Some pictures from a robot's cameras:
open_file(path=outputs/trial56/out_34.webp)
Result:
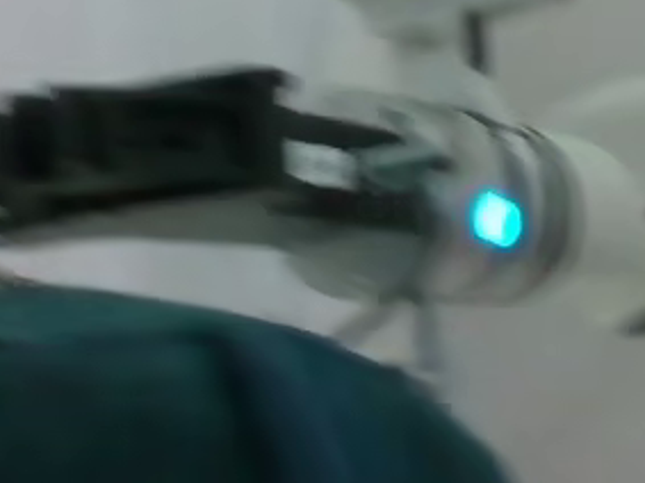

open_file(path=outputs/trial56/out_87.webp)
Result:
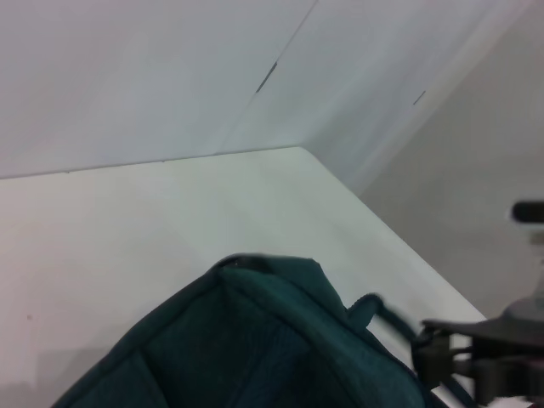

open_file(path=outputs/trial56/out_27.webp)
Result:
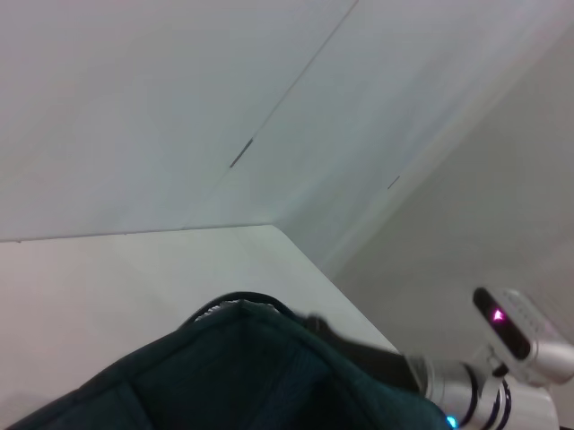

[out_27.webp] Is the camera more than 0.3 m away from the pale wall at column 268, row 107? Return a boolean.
true
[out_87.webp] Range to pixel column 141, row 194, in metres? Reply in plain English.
Somewhere near 0.51 m.
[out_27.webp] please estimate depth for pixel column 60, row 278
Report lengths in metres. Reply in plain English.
Roughly 0.46 m.
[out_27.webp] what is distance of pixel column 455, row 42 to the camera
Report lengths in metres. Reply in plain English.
Pixel column 455, row 42 sits about 0.86 m away.
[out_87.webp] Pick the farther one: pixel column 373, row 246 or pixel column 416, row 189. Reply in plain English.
Farther: pixel column 416, row 189
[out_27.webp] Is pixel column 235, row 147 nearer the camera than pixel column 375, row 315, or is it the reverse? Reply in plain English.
Closer: pixel column 235, row 147
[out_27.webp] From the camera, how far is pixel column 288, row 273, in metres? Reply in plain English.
0.79 m or so.
